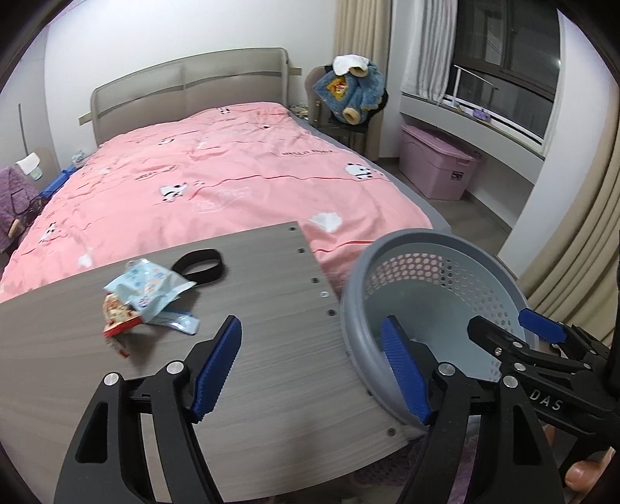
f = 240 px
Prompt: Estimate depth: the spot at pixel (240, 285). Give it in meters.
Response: Roughly 0.260 meters from the viewpoint.

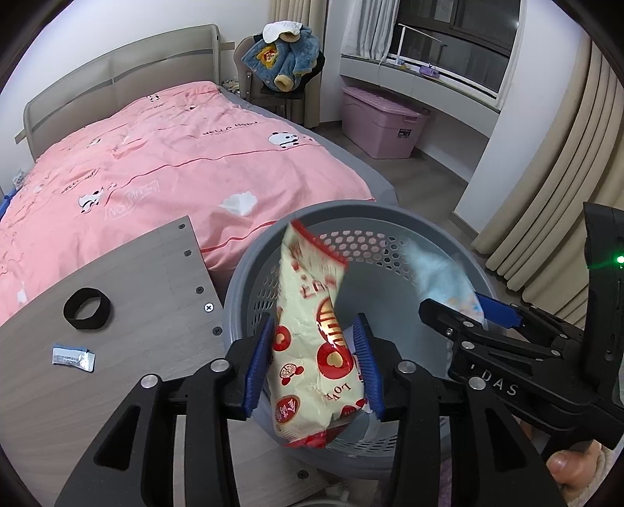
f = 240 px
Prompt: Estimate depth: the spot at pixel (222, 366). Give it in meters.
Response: Roughly 0.073 meters from the viewpoint.

